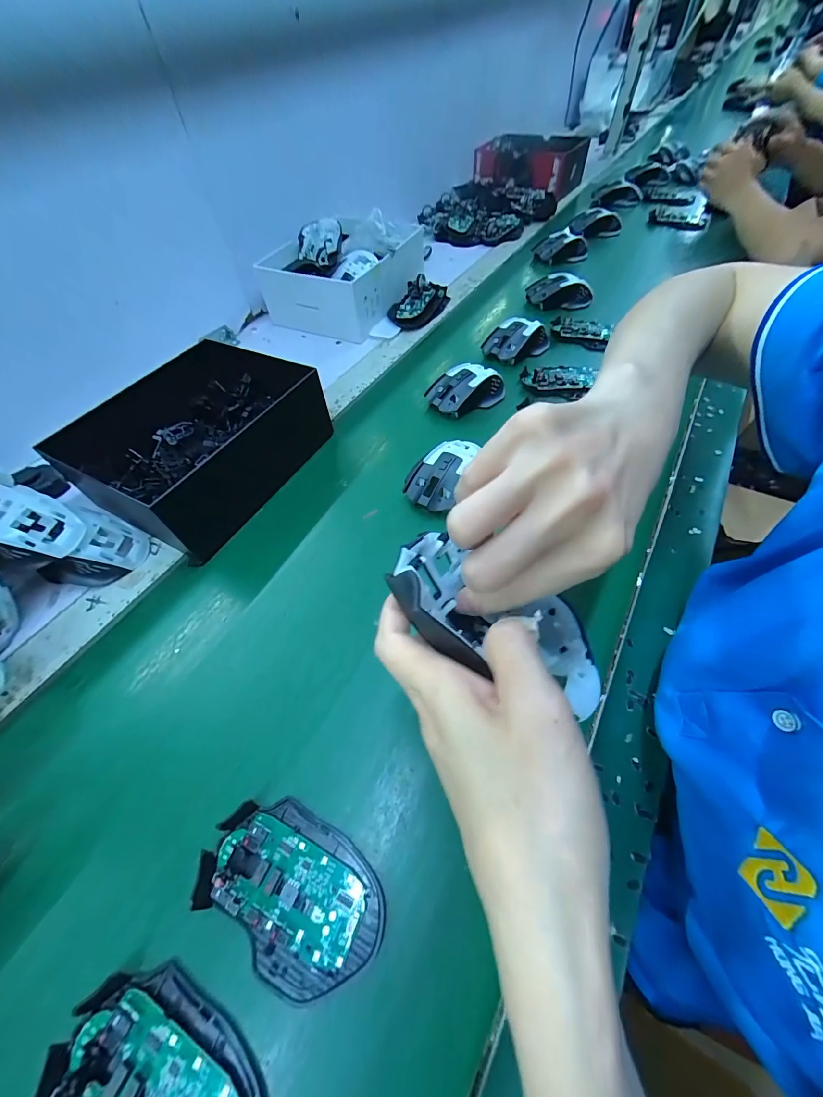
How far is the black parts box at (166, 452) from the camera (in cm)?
42.7
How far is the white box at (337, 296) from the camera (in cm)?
66.5
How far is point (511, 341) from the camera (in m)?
0.539
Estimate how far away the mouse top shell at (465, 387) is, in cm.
49.5
